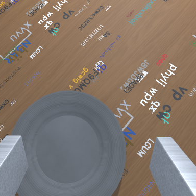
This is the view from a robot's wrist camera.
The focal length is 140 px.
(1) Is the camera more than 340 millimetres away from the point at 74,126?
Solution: No
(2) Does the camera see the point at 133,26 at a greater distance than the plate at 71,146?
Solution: Yes
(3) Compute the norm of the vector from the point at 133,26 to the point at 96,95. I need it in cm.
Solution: Roughly 14.0 centimetres
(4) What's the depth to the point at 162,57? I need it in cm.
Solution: Roughly 23.6 centimetres
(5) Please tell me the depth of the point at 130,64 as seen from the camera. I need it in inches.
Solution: Roughly 9.3 inches
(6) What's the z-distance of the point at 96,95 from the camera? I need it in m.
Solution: Roughly 0.227 metres
